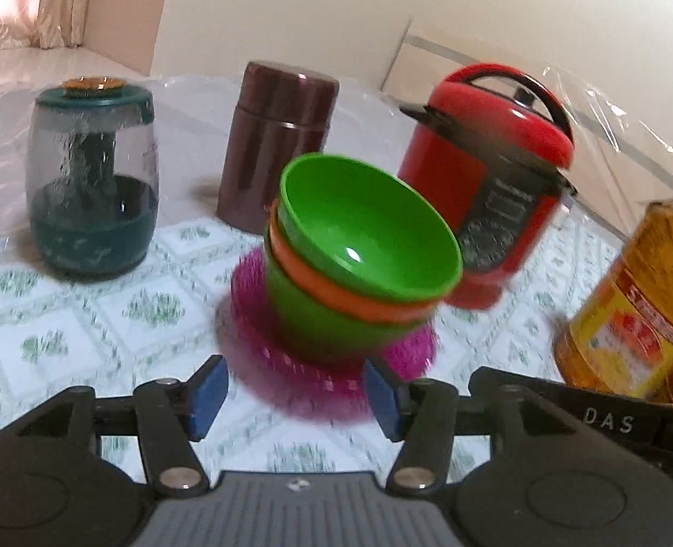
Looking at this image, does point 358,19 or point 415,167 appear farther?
point 358,19

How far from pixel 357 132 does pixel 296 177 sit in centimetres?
71.3

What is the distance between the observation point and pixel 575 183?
1431 mm

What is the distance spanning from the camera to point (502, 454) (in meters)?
0.066

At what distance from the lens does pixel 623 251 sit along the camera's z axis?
16.52 inches

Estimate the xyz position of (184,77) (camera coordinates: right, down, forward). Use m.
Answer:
(-0.429, -0.568, 0.990)

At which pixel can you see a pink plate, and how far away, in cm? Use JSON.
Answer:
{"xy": [259, 321], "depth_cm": 29.0}

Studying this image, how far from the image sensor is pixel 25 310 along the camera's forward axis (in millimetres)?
250

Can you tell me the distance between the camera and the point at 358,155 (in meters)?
0.801

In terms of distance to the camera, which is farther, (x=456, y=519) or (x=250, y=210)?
(x=250, y=210)

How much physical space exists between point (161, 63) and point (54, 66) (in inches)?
14.90

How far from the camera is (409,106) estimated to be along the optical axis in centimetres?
45.9

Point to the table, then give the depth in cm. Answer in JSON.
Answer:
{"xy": [41, 335], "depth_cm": 23.9}

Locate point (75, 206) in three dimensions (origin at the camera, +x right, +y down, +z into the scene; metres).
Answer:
(-0.203, -0.053, 0.261)

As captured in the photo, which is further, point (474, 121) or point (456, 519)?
point (474, 121)

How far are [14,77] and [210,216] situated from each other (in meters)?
0.885

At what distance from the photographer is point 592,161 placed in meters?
1.375

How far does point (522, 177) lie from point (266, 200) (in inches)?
11.34

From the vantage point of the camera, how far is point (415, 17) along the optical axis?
1.700m
